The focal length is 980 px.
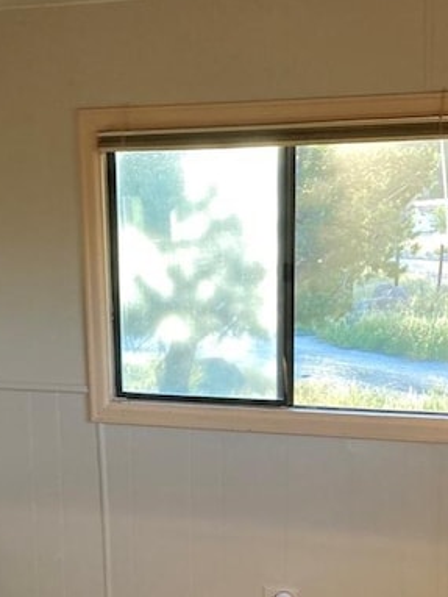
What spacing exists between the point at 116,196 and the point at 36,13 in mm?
667

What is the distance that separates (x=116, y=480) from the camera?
3.50 meters

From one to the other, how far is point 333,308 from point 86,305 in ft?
2.84

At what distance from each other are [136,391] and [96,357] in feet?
0.64

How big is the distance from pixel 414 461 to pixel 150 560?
102 centimetres

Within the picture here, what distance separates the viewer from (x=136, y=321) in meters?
3.49

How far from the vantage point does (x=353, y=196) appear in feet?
10.6

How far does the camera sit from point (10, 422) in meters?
3.60

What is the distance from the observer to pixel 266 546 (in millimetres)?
3364

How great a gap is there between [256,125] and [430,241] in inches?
26.0

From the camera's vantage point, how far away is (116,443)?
137 inches

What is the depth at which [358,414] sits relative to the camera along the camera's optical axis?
10.6ft

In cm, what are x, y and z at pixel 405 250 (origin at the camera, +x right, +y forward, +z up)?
(57, 318, 14)

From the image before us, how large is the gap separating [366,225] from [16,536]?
1.73 meters

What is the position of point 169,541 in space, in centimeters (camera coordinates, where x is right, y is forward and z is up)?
(-20, 346, -88)

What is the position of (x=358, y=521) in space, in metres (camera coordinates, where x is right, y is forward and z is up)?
(0.45, 3.27, -0.75)

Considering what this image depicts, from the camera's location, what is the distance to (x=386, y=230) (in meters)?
3.20

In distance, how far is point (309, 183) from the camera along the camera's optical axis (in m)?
3.25
